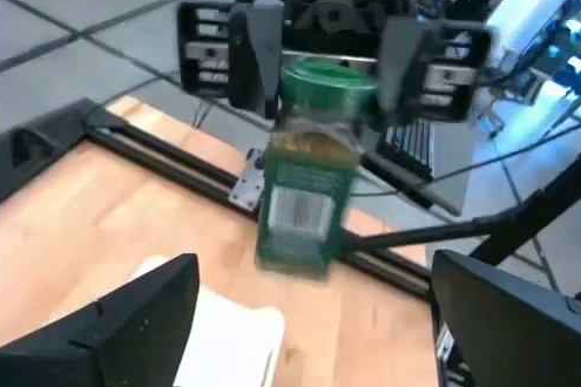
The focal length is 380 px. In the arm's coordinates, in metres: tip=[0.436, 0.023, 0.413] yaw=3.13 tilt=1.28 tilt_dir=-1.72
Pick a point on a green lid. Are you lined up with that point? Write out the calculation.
Green lid: pixel (323, 87)
Going straight down, the gripper lands: below the picture
Gap right in the picture ≈ 0.001 m
Gap up in the picture ≈ 0.079 m
Picture right, in the arm's axes = (cos(yaw), sin(yaw)) = (cos(3.13), sin(3.13)) = (-1.000, 0.012)
Picture up, in the arm's axes = (-sin(yaw), cos(yaw)) = (-0.012, -1.000)
Move = gap right * picture right + gap up * picture up = 0.001 * (-1.000, 0.012) + 0.079 * (-0.012, -1.000) = (-0.002, -0.079) m
New position = tip + move = (0.436, 0.023) + (-0.002, -0.079) = (0.434, -0.056) m
Length of the move = sqrt((-0.002)^2 + (-0.079)^2) = 0.079 m
Lined up (within 0.02 m)? 0.079 >= 0.02, so no
